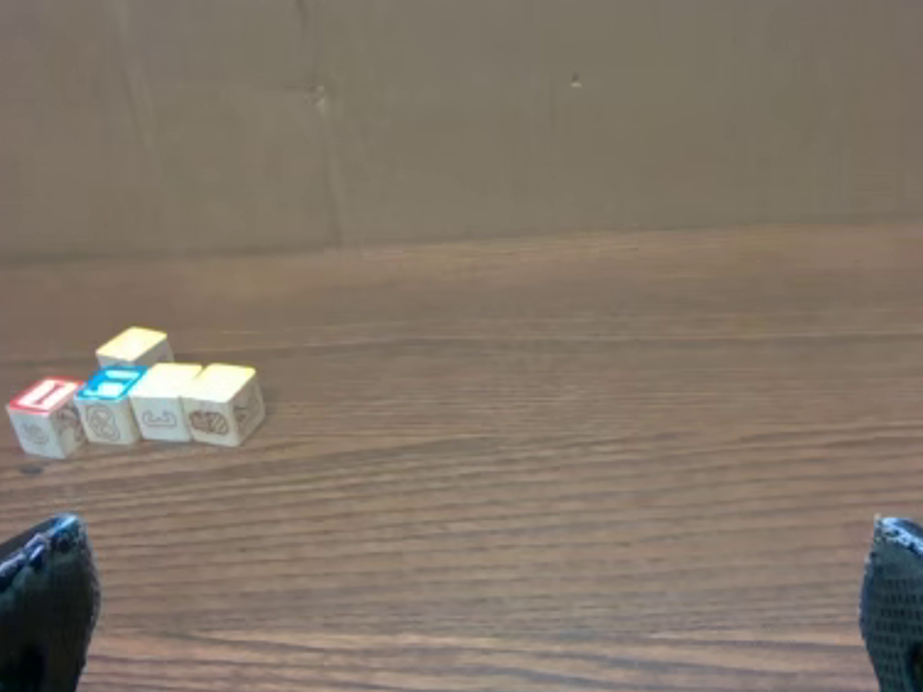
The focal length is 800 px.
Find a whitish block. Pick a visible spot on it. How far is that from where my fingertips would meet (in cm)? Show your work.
Where the fingertips would meet: at (472, 561), depth ≈ 9.5 cm
Whitish block: at (42, 411), depth ≈ 41.3 cm
Forward = object depth - fingertip depth = 41.3 - 9.5 = 31.8 cm
Right of the fingertips ≈ -22.5 cm
Down from the fingertips ≈ 3.9 cm
Straight-line distance = sqrt(forward^2 + right^2 + down^2) = sqrt(31.8^2 + (-22.5)^2 + 3.9^2) = 39.1 cm
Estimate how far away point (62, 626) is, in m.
0.088
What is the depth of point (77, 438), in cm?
42.8
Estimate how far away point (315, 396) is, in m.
0.457
